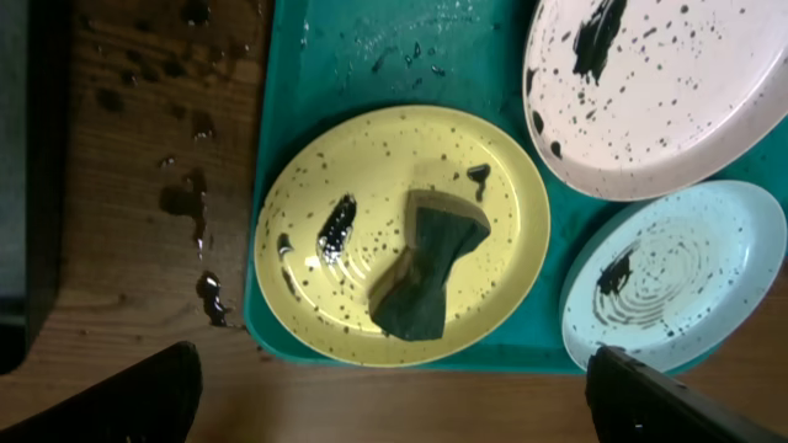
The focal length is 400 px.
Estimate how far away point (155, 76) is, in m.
0.202
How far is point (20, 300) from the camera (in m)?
0.235
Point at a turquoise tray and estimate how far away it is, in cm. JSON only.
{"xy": [335, 35], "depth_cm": 20.5}
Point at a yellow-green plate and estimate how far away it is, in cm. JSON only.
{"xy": [406, 148], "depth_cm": 23.8}
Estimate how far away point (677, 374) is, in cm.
39.4
